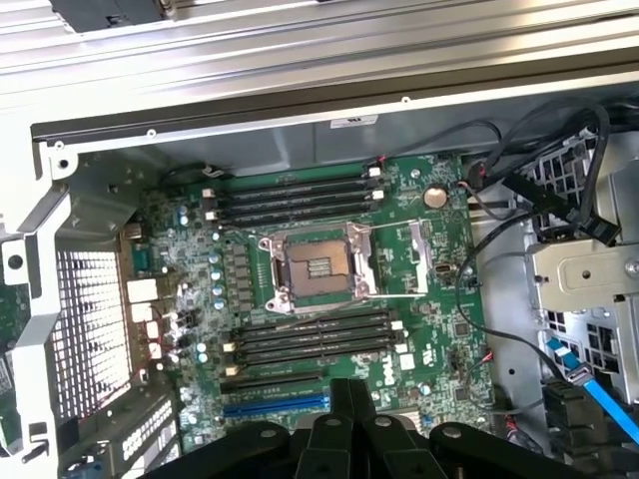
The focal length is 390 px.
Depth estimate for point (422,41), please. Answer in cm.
37.6 centimetres.
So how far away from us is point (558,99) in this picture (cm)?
23.9 centimetres.
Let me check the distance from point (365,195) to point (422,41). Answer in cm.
16.3 centimetres.
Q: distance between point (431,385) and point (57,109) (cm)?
44.4 centimetres.
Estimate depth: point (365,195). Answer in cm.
35.7 centimetres.
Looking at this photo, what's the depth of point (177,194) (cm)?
35.9 centimetres.
